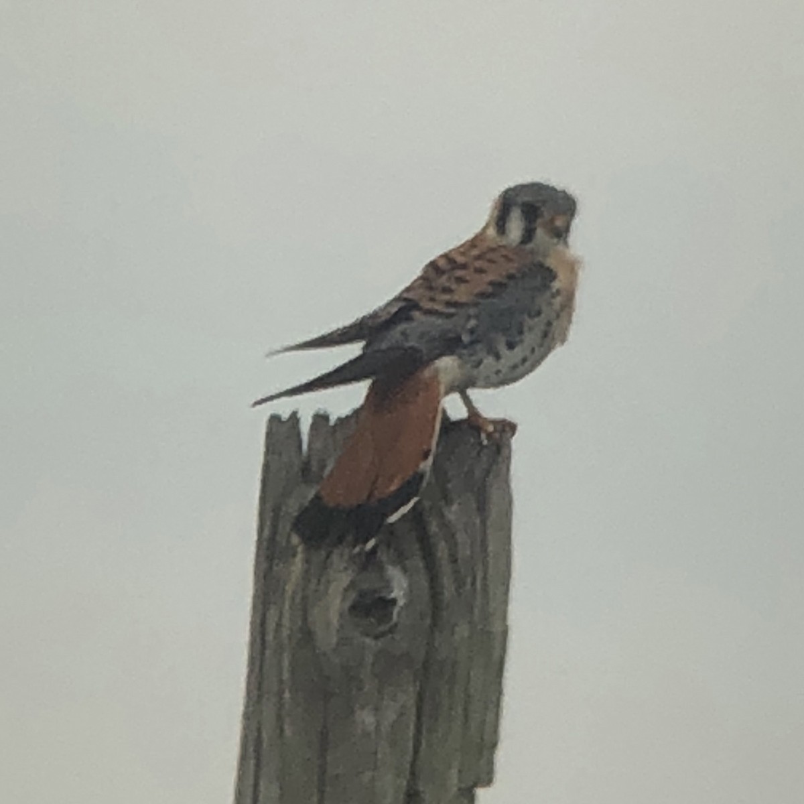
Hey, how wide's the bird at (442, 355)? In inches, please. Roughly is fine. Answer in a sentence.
The bird at (442, 355) is roughly 4 in across.
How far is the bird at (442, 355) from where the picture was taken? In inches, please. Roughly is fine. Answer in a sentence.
The bird at (442, 355) has a depth from the camera of 36 in.
